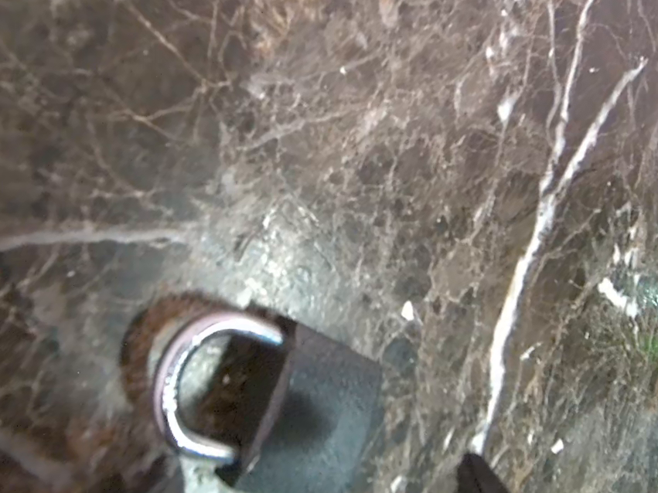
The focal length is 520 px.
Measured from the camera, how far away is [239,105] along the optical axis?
0.103m

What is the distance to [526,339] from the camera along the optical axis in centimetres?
18.1

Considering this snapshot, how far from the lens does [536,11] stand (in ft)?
0.532

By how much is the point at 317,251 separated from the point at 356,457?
1.69 inches

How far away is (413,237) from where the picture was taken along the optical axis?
0.140 meters

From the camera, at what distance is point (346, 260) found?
12.7 cm

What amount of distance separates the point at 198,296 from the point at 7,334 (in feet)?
0.108

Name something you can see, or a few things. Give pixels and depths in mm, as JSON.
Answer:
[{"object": "black padlock", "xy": [293, 422], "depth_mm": 109}]

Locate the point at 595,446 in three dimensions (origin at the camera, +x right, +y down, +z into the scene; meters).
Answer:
(0.107, 0.074, 0.222)

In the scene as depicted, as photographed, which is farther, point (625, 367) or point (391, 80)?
point (625, 367)

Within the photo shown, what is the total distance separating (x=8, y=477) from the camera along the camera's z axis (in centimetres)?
8.8

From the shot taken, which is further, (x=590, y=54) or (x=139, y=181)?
(x=590, y=54)

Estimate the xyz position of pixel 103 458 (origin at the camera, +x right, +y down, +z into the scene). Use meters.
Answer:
(-0.041, 0.035, 0.098)

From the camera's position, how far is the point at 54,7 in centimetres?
8.1

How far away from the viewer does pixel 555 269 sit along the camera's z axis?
0.187 meters

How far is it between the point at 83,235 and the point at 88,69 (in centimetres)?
2.7

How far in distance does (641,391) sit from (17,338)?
25.3 centimetres

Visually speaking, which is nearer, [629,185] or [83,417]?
[83,417]
